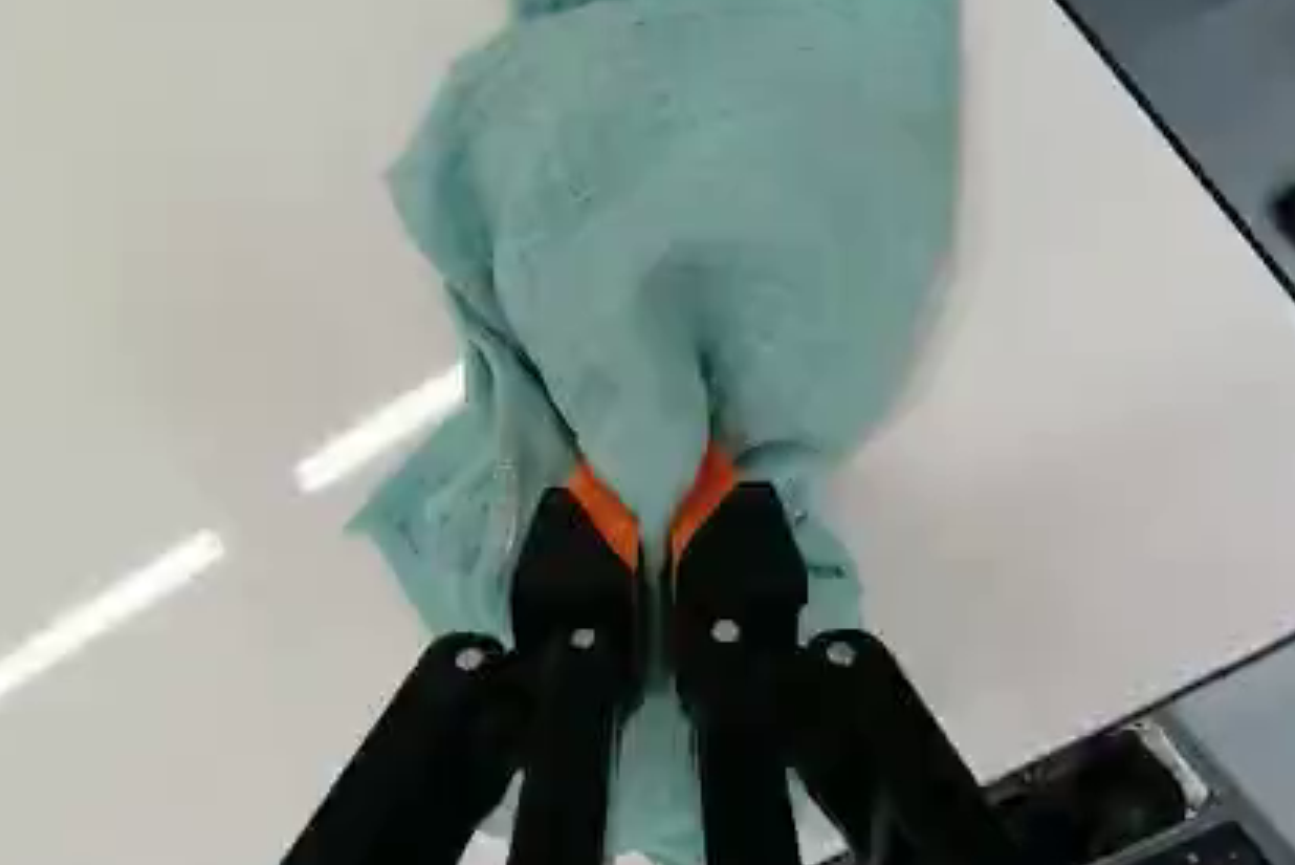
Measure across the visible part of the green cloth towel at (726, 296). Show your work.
Actual size ~ 12.4 cm
Edge pixels: (439, 267), (923, 316)
Size in the image = sqrt((923 - 439)**2 + (316 - 267)**2) = 486 px
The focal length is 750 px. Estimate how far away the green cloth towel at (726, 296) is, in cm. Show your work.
Depth = focal length * actual size / size in the image = 750 * 12.4 / 486 = 19.1 cm
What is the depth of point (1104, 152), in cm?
19.1
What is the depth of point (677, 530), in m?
0.146
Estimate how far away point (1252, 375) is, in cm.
18.1
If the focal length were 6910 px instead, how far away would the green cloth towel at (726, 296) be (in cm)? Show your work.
Depth = focal length * actual size / size in the image = 6910 * 12.4 / 486 = 176.3 cm
